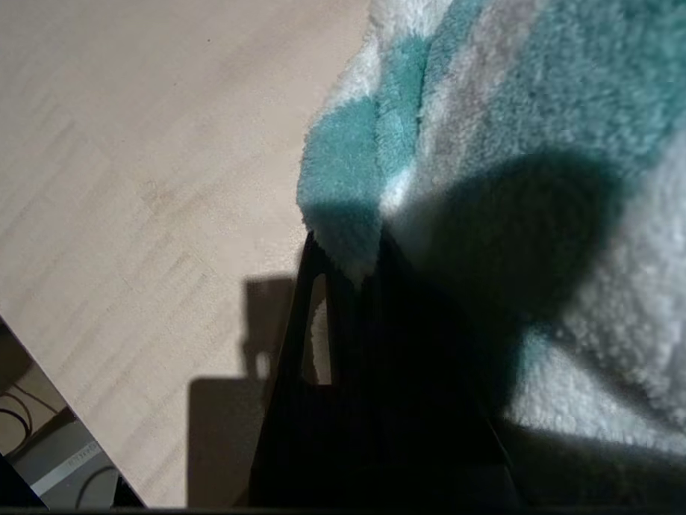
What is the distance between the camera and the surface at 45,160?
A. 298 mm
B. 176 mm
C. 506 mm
B

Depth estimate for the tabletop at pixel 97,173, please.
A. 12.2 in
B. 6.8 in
B

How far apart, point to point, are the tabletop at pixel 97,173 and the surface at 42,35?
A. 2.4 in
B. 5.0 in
A

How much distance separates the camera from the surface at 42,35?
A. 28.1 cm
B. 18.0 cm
B

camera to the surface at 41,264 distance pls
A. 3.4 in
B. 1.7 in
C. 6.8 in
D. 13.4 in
C

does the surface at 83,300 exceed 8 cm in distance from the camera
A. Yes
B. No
A

